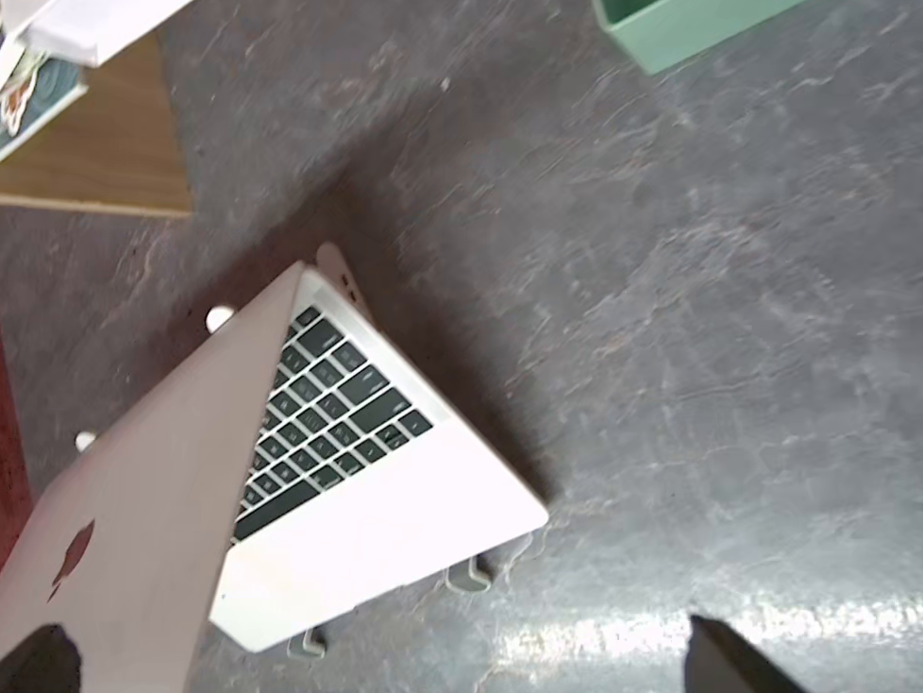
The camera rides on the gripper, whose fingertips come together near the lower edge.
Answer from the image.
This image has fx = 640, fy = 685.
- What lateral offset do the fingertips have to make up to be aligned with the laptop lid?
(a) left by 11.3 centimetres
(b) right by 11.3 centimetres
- a
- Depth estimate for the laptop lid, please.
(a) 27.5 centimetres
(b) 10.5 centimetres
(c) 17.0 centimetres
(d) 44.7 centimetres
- a
